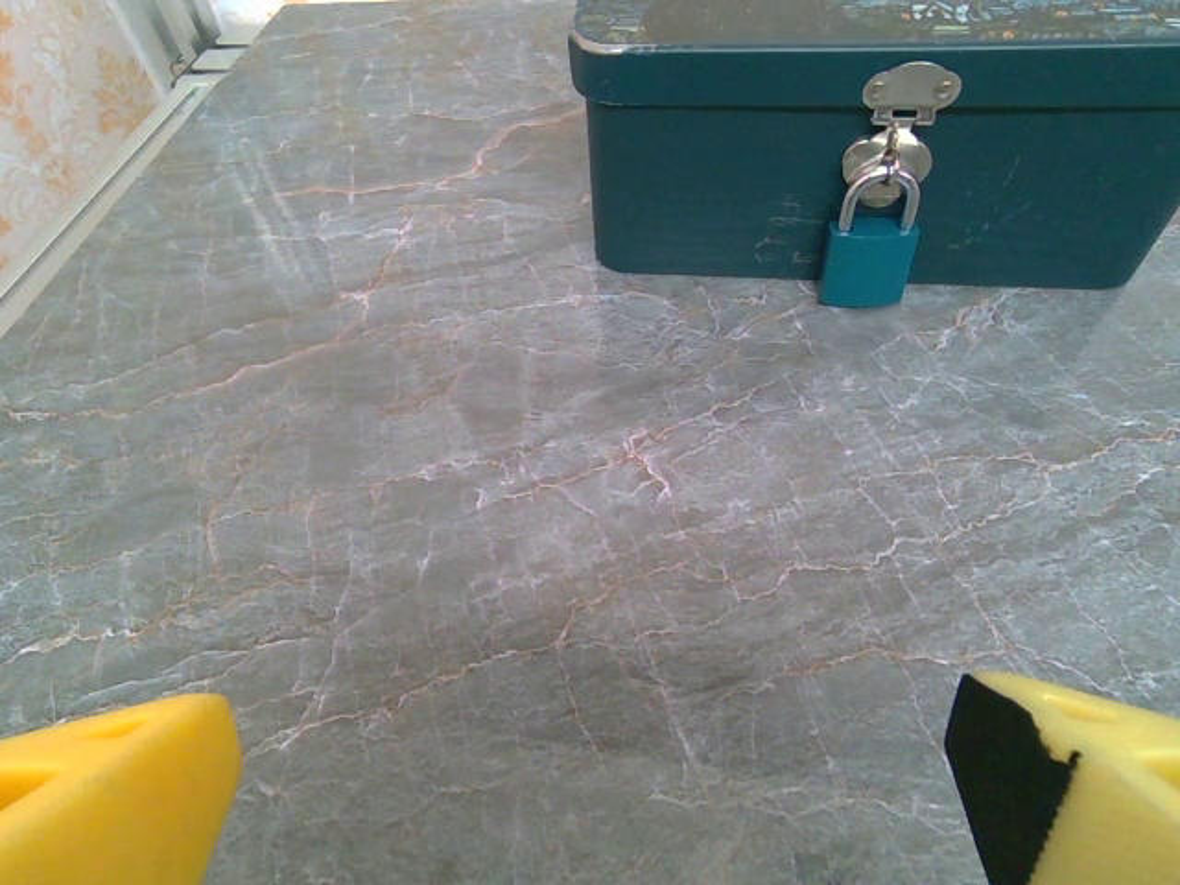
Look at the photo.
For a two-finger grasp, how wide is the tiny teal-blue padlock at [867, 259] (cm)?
2.5 centimetres
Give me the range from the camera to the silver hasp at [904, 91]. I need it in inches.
7.1 inches
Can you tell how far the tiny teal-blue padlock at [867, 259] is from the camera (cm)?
21.1 centimetres
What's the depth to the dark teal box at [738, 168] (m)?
0.205 metres
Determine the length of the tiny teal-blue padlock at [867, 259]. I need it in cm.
4.4 centimetres
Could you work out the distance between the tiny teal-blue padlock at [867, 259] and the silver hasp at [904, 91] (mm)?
47 millimetres
